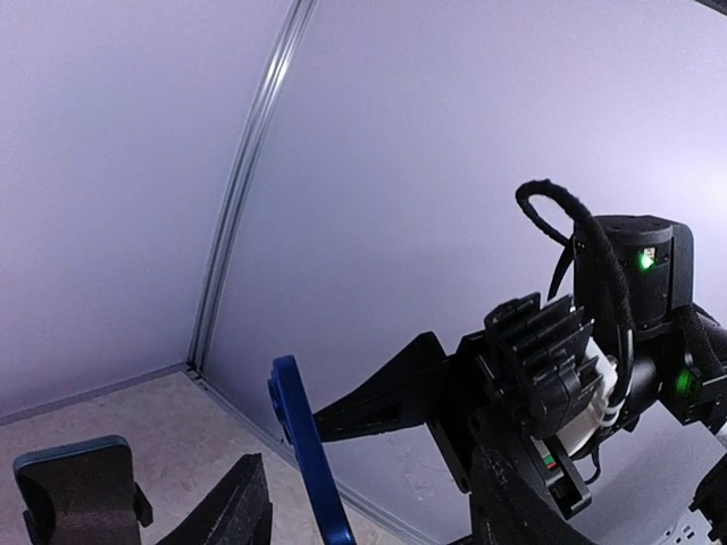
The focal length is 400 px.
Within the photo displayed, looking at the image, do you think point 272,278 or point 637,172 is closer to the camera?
point 637,172

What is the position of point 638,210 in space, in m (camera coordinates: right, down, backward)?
(0.353, -0.081, -0.431)

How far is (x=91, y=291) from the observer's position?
0.533 metres

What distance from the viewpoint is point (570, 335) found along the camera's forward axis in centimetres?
9.6

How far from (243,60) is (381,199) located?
0.339 meters

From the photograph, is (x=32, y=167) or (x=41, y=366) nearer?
(x=32, y=167)

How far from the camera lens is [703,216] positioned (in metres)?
0.387

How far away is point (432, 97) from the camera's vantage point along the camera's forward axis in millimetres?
545

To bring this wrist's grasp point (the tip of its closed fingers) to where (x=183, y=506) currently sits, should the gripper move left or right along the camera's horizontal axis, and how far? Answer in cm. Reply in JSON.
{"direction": "left", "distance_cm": 25.5}

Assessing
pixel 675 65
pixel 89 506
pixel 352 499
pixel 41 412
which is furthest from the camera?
pixel 352 499

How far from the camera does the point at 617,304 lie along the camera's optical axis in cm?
11.0

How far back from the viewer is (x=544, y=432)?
115mm

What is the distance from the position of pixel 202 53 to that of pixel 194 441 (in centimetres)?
62.3

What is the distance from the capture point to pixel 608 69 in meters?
0.425

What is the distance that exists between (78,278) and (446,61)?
64.2 cm

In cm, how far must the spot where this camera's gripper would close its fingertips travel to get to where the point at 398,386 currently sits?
8.9

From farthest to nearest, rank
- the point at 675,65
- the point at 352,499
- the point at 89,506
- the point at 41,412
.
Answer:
1. the point at 352,499
2. the point at 41,412
3. the point at 675,65
4. the point at 89,506

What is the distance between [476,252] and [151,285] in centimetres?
54.3

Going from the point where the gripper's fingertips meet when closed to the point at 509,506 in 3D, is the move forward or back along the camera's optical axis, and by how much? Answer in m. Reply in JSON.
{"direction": "back", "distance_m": 0.028}

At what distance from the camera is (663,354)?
0.184 metres

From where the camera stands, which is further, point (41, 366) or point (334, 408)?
point (41, 366)

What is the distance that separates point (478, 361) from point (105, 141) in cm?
54.7

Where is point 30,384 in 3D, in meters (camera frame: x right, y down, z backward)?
(-0.539, 0.179, -0.471)

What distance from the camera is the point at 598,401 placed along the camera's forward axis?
4.66 inches

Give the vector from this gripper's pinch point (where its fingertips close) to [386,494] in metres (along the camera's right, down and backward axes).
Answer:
(0.038, 0.344, -0.548)

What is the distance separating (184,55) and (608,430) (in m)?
0.656

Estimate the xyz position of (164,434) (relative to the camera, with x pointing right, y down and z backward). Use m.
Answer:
(-0.331, 0.266, -0.571)
